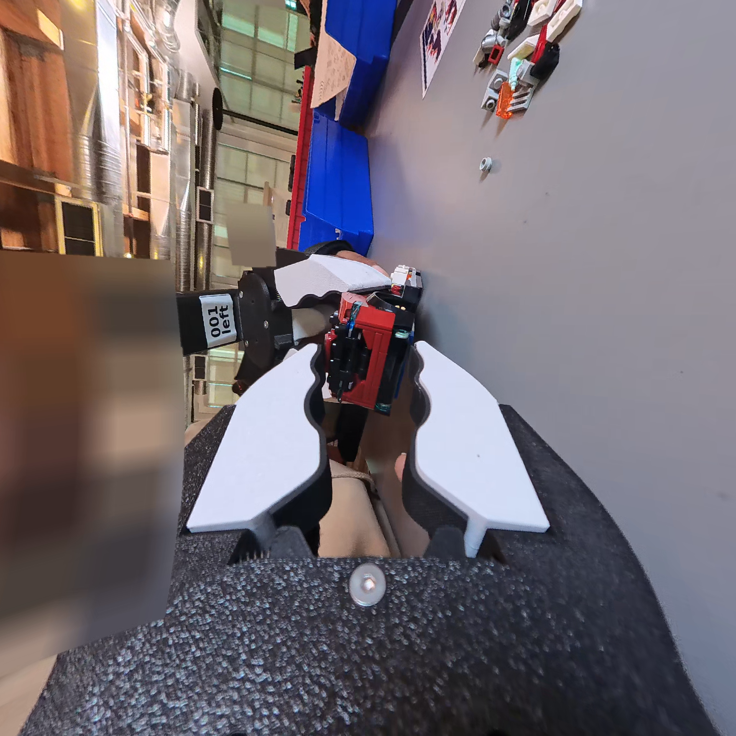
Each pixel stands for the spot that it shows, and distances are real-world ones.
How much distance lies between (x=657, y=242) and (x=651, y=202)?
15 mm

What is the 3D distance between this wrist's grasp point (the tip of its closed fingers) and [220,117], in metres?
5.108

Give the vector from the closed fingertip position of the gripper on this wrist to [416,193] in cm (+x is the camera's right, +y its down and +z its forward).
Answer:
(4.9, -16.8, 16.9)

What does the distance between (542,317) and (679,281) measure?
1.97 inches

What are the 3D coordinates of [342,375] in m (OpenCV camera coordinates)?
(-0.011, 0.003, 0.136)

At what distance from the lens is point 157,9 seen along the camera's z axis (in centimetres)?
385.2

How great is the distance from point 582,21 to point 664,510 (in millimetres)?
203

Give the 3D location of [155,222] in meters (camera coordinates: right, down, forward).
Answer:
(-3.426, -2.345, 4.977)

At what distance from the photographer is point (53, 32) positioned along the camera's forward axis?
2747 mm

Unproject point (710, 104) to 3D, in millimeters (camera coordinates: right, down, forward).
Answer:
(101, -77, 91)

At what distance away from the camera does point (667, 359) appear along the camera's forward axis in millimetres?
95

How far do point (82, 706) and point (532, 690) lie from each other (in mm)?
56

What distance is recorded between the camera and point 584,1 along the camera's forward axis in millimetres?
138

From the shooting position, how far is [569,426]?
0.405ft

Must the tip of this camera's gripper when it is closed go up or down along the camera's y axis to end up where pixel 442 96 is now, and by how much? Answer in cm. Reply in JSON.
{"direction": "up", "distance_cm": 23.1}

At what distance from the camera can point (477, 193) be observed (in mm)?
205

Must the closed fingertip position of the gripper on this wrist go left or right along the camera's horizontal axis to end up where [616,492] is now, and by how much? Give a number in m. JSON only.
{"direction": "right", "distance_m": 0.084}

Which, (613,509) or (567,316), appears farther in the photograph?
(567,316)

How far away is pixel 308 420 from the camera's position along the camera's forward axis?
87 millimetres

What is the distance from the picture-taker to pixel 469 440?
0.081 metres

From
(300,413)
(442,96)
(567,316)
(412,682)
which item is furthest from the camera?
(442,96)

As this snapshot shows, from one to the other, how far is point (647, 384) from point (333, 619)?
4.46 inches

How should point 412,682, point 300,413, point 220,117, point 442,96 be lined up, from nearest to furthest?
point 412,682, point 300,413, point 442,96, point 220,117

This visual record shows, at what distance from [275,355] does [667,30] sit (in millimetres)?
241

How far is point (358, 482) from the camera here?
0.332 metres

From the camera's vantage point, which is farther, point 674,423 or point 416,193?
point 416,193

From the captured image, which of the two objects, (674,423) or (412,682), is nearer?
(412,682)
